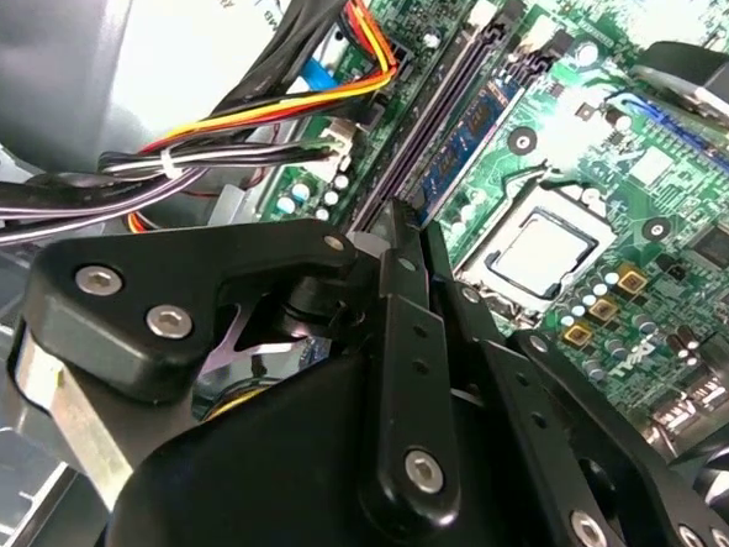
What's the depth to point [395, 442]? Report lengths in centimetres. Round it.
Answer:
7 cm
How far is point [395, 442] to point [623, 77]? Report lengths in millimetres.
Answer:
180 mm
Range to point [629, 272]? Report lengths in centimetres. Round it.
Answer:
22 cm
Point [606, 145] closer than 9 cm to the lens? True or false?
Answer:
false
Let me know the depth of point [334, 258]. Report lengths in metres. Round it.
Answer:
0.11 m
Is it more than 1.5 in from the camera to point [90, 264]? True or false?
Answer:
true
